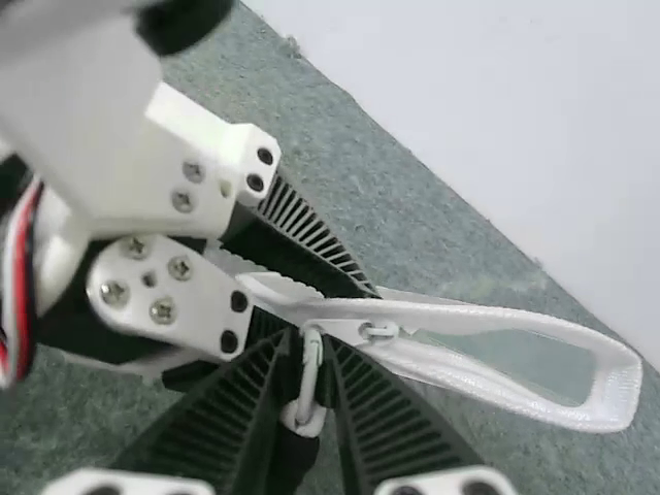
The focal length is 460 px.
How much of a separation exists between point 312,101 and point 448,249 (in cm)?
22.0

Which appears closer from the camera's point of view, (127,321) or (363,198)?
(127,321)

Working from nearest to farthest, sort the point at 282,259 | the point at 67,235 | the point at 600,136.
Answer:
the point at 67,235, the point at 282,259, the point at 600,136

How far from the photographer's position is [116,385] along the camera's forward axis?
9.74 inches

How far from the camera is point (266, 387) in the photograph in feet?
0.349

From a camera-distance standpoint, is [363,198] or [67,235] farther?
[363,198]

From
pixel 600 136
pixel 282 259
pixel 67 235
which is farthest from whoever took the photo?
pixel 600 136

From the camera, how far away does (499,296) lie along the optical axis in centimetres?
43.4

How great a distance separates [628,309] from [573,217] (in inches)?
4.00

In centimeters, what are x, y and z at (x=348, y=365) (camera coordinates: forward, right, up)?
(11.3, 0.2, -2.9)

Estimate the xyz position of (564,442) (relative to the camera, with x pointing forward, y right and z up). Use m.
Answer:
(0.353, 0.170, -0.148)

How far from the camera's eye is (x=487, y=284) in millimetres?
436

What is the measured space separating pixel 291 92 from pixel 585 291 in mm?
365

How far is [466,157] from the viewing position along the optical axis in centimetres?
49.9

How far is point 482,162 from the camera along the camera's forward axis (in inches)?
19.34

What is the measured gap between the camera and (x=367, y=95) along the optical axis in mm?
547

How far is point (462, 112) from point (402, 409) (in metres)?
0.444

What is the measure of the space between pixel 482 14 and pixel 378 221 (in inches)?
8.72

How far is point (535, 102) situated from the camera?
1.432 ft

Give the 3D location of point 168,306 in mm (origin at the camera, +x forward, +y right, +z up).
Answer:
(120, -44, -15)

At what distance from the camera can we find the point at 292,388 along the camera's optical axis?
0.408ft

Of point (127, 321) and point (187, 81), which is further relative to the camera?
point (187, 81)

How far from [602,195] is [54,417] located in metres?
0.447
